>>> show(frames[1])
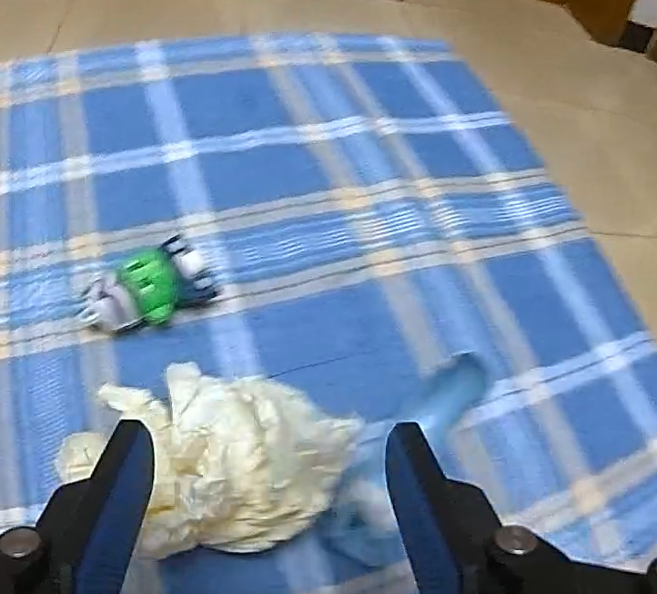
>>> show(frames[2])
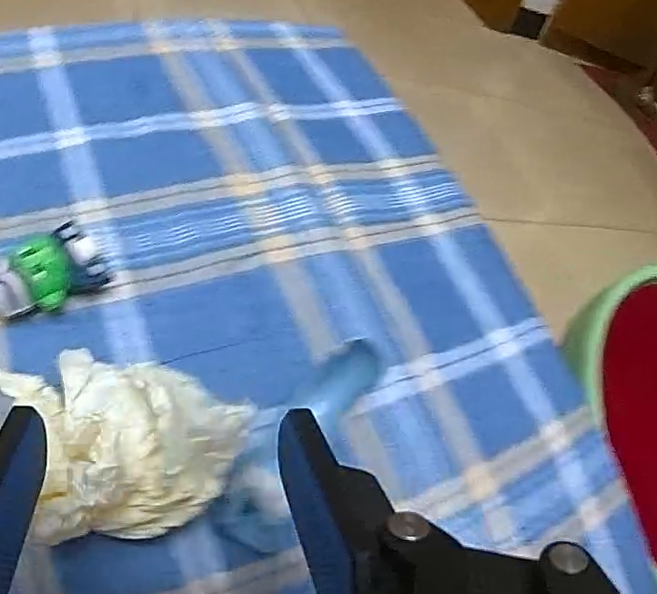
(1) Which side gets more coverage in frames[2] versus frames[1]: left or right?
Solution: Right.
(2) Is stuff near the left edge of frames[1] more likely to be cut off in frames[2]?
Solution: Yes.
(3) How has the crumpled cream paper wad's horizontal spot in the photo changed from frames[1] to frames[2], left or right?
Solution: Left.
